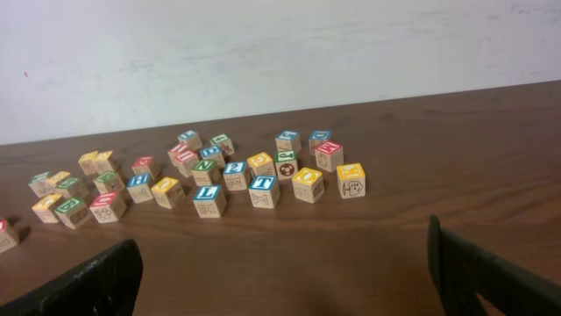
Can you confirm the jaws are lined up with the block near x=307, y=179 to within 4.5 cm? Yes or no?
No
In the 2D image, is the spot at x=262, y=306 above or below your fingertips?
Below
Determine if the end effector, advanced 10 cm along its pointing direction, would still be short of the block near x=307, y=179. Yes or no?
Yes
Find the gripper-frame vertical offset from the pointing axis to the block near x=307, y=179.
Down: 10.2 cm
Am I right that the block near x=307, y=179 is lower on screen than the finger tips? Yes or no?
No
